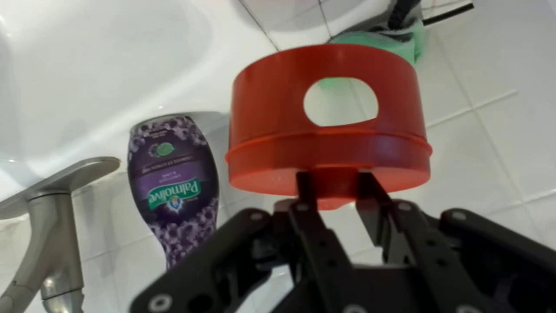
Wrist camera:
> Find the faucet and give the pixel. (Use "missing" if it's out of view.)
x=57, y=231
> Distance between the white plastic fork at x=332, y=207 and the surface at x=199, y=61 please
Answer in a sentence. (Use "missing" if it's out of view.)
missing
